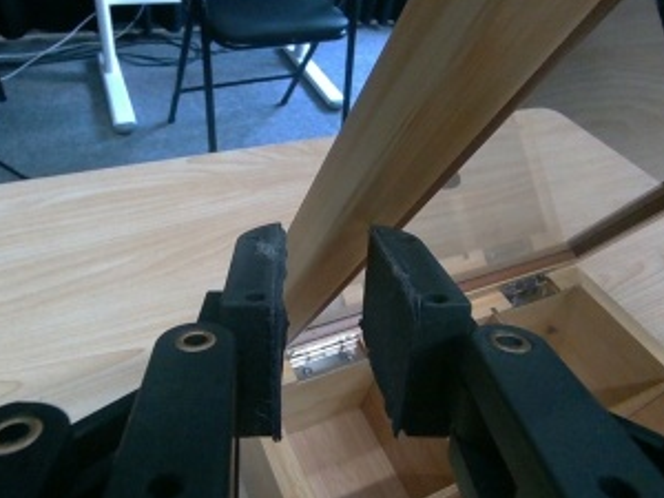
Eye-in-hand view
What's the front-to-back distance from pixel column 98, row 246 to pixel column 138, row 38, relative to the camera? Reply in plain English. 154.1cm, approximately.
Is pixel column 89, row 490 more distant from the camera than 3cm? yep
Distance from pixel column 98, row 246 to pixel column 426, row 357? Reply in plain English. Approximately 33.5cm.
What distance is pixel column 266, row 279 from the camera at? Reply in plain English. Its depth is about 8.3cm.
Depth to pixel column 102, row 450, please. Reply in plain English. Looks like 6.1cm.
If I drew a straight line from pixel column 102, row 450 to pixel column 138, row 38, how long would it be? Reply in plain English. Approximately 217.3cm.
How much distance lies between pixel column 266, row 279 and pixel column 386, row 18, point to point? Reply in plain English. roughly 259.2cm
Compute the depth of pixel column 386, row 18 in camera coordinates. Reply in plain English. Approximately 239.7cm.
